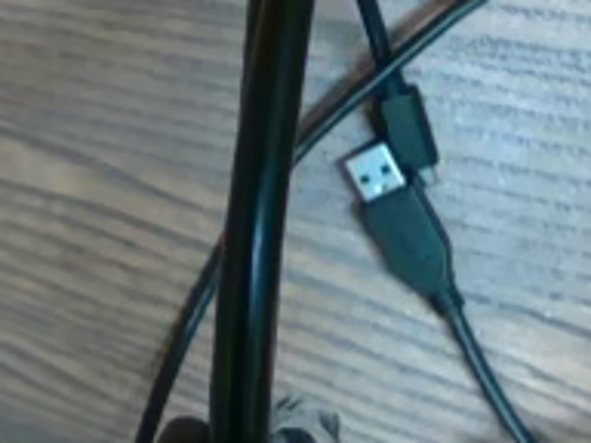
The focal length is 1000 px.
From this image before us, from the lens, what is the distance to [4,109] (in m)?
0.257

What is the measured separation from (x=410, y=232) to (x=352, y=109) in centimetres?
3.5

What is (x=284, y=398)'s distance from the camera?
0.870 ft

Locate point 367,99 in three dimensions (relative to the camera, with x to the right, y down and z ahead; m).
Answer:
(0.019, -0.032, 0.262)

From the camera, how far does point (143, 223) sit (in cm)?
26.0

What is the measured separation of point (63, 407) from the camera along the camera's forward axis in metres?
0.262

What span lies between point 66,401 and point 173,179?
0.064 metres

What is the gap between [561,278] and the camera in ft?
0.878

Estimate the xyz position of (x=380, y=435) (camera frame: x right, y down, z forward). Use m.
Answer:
(0.022, 0.055, 0.267)

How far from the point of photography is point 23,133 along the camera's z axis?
0.844 ft

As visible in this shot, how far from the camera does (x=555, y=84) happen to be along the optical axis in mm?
265

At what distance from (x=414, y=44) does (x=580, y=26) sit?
0.149 feet

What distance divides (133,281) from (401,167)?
75 mm

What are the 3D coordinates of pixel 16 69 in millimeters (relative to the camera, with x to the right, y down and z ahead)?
(-73, -40, 256)

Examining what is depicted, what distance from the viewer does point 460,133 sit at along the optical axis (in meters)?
0.264

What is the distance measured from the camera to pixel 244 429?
0.089 m
